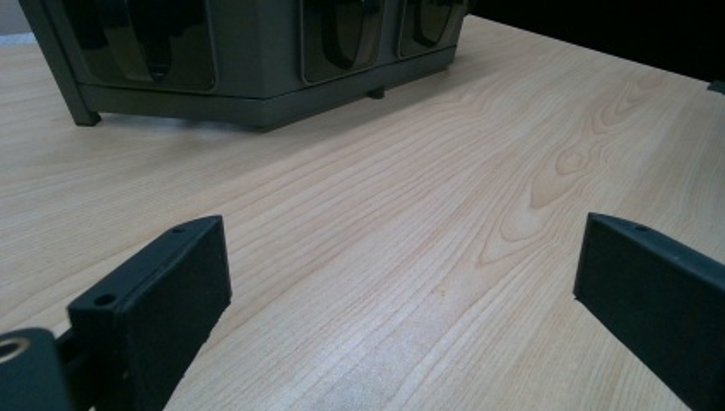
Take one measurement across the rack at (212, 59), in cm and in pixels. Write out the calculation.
Physical span ≈ 35.9 cm
Edges: (48, 64), (450, 64)
Span in the image = 450 − 48 = 402 px
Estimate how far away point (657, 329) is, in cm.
7.4
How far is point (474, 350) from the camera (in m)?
0.165
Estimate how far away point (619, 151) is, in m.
0.325
